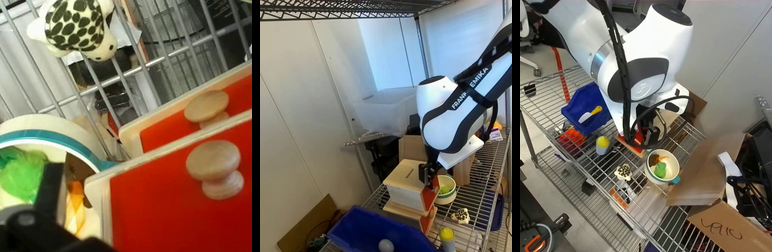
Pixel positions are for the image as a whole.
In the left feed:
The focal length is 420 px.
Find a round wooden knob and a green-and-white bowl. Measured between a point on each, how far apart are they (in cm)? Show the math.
Round wooden knob: at (213, 160), depth: about 20.3 cm
Green-and-white bowl: at (48, 127), depth: about 32.9 cm
Difference in the image plane: about 9.9 cm
Depth difference = 32.9 - 20.3 = 12.6 cm
Straight-line distance = sqrt(difference in the image plane^2 + depth difference^2) = sqrt(9.9^2 + 12.6^2) = 16.0 cm
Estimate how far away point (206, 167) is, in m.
0.20
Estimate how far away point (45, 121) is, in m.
0.34
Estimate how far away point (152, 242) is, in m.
0.19
